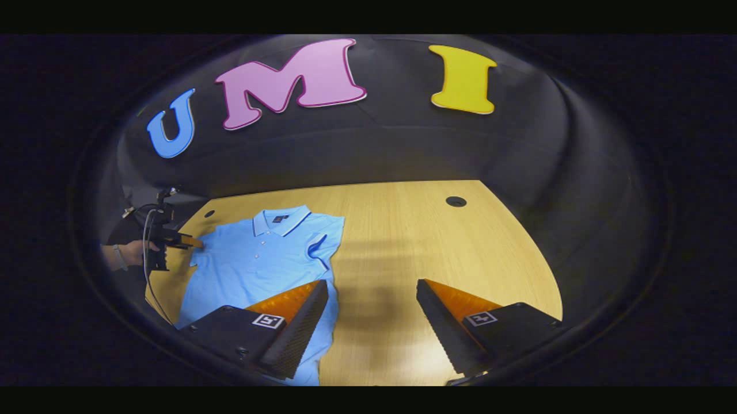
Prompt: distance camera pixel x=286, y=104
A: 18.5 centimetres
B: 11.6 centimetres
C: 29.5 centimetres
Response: C

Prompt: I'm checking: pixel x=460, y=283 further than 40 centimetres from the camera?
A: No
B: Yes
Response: A

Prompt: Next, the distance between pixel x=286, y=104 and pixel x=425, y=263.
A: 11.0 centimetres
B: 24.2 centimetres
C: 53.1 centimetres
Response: C

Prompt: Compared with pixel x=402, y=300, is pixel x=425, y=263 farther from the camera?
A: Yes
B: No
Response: A

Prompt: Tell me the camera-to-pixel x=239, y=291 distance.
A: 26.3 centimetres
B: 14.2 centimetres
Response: A

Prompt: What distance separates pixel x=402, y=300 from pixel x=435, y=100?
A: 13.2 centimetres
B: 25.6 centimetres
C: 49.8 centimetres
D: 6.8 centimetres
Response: C

